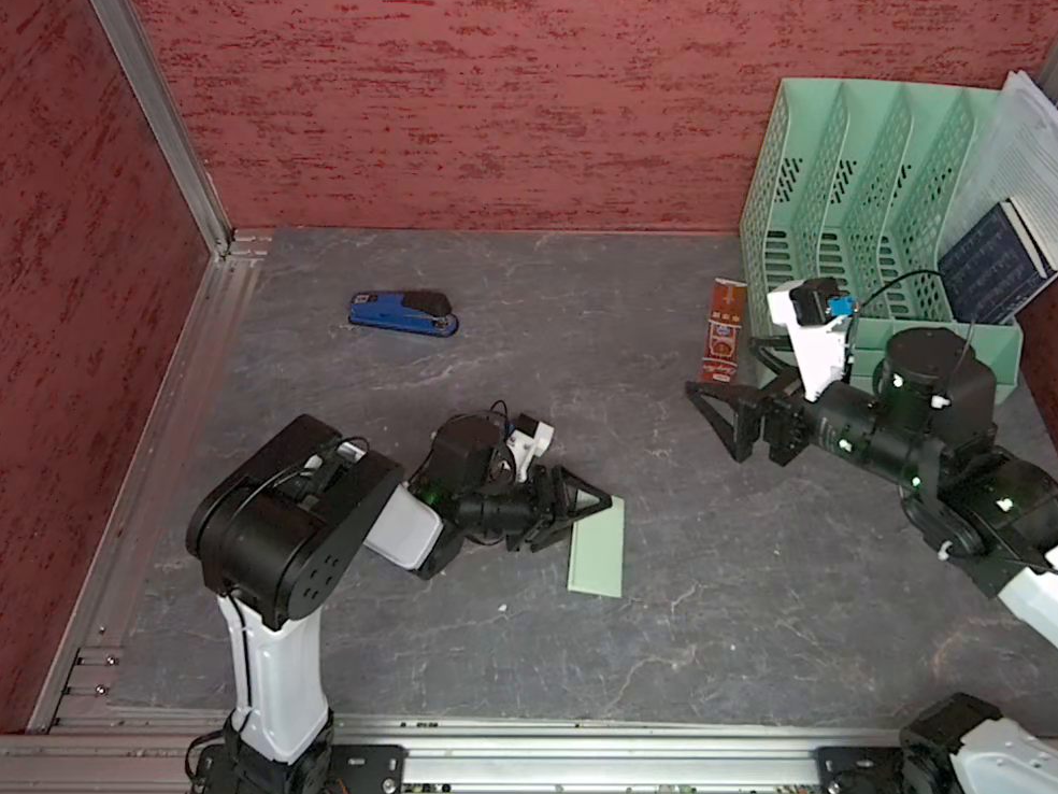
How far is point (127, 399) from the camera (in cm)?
101.5
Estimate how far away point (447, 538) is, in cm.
76.3
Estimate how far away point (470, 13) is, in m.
0.978
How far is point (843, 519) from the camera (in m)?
0.939
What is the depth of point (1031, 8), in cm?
97.7
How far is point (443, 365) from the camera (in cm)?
107.0
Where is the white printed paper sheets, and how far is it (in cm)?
(1034, 155), 97.0 cm
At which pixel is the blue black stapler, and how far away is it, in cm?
(400, 310), 108.3 cm
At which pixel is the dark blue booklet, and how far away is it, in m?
(990, 269), 1.017 m
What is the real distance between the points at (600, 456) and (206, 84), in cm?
72.8
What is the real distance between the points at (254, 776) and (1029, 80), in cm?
115.9
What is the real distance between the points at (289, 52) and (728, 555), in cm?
83.8
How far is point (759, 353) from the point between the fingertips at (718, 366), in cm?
4.9
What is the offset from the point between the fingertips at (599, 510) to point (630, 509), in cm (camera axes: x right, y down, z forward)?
3.9, 0.7, 3.1
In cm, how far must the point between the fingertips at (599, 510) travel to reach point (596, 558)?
5.5
